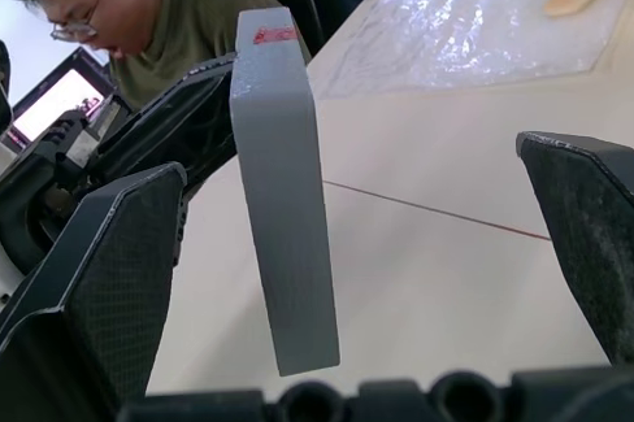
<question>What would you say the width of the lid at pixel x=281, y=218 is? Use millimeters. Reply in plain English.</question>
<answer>To grasp the lid at pixel x=281, y=218, the gripper must open about 15 millimeters.</answer>
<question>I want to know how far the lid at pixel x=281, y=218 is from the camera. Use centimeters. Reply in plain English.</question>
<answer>The lid at pixel x=281, y=218 has a depth from the camera of 10.0 centimeters.</answer>
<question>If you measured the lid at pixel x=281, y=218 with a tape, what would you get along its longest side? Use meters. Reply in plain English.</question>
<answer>Physically, the lid at pixel x=281, y=218 is about 0.090 meters in length.</answer>
